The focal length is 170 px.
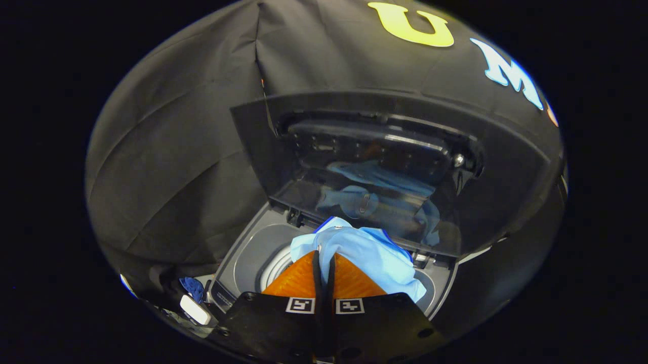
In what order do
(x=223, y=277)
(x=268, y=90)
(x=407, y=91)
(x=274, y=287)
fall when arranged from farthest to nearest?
(x=268, y=90) → (x=407, y=91) → (x=223, y=277) → (x=274, y=287)

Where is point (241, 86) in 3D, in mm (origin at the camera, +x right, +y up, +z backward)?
(-324, 437, -436)

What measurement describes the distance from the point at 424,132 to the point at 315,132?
10.2 centimetres

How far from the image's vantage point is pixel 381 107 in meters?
0.114

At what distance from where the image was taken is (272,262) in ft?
0.900

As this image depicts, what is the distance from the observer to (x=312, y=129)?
0.511 feet

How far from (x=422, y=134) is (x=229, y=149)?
64.7 centimetres

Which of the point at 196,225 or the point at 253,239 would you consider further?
the point at 196,225

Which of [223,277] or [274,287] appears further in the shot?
[223,277]

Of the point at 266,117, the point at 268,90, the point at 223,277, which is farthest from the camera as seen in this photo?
the point at 268,90

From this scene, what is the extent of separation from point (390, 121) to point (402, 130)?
0.013 m

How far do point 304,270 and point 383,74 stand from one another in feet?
2.182

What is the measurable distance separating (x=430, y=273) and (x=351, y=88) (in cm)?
66.6

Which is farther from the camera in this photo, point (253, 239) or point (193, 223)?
point (193, 223)

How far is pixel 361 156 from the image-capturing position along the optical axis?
0.157 metres

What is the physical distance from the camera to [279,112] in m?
0.156

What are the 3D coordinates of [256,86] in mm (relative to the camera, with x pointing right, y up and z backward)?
(-276, 450, -474)

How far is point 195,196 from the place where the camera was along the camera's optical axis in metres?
0.516

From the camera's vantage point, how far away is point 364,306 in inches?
2.39

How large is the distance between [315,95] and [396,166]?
0.106 metres

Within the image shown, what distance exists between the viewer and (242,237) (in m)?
0.274

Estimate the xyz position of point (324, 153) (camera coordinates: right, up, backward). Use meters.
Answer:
(-0.005, 0.045, -0.178)

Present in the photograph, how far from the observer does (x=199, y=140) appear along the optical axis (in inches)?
17.31
